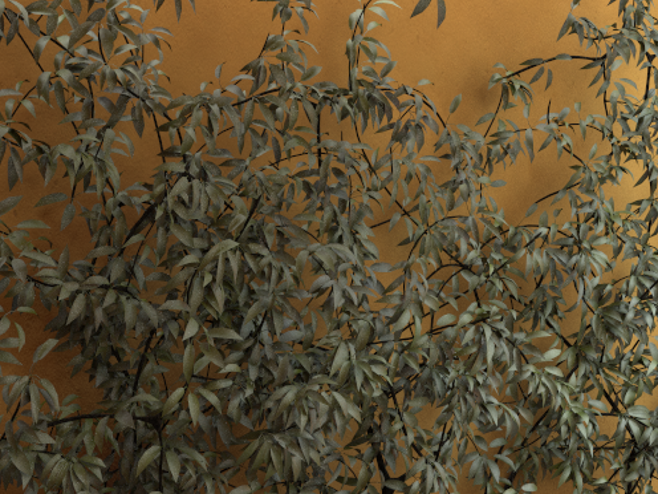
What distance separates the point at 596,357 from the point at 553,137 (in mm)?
679

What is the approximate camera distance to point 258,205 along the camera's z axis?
295 cm

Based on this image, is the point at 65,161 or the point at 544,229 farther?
the point at 544,229

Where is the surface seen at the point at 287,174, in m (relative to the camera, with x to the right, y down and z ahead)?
(-0.11, -0.19, 3.07)

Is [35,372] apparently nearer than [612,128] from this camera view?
Yes

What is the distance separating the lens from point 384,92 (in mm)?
3182

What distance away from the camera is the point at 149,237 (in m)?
3.14

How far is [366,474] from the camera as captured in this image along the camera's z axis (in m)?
3.02

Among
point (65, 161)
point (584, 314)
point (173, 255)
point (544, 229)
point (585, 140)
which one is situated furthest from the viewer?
point (585, 140)

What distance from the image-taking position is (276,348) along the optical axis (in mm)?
2947

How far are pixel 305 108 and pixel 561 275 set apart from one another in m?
1.02

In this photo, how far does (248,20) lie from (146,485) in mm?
1280

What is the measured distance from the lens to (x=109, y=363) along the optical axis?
2956 millimetres

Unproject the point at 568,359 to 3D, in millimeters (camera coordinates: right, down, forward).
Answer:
(723, 338, 3530)

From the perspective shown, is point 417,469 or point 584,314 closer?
point 417,469

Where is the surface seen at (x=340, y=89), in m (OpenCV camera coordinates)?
(0.03, -0.42, 3.14)

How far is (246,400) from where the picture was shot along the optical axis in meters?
2.73

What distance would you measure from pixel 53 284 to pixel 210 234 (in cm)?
40

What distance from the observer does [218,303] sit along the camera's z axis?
2.84 meters

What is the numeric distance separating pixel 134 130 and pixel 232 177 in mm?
319

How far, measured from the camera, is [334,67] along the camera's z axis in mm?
3392

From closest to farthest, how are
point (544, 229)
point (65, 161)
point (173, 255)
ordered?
point (65, 161) → point (173, 255) → point (544, 229)

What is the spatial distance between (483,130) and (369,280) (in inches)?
27.3
